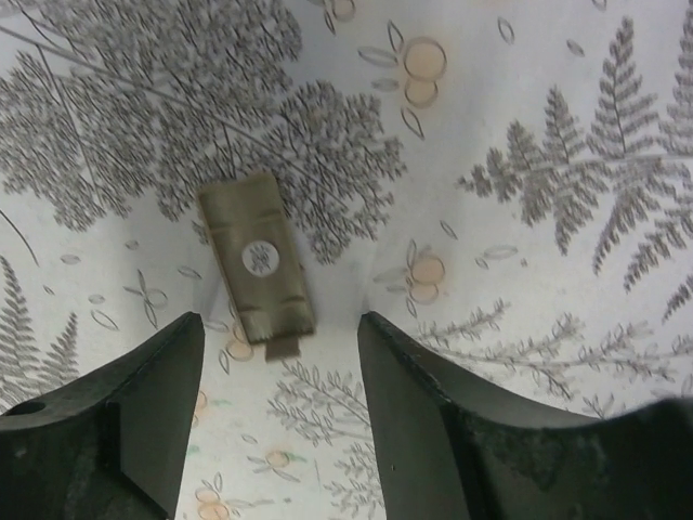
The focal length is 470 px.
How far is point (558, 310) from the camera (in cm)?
14.8
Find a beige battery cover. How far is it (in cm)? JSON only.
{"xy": [242, 208], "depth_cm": 13.6}
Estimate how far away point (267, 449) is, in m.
0.178
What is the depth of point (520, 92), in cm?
12.1
